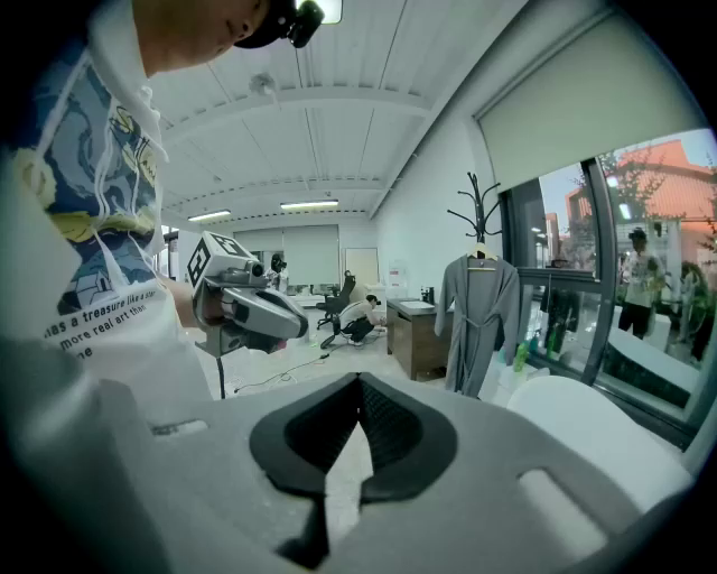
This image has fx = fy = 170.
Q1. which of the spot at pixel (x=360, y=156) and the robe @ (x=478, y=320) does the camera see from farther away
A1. the spot at pixel (x=360, y=156)

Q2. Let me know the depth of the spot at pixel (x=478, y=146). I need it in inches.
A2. 40.3 in

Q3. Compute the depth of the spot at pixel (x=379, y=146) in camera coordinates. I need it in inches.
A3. 79.1 in

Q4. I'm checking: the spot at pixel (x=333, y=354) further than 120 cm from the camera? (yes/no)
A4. yes

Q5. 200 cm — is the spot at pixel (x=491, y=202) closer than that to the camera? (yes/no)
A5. yes

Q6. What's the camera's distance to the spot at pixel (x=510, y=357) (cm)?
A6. 69.4 cm

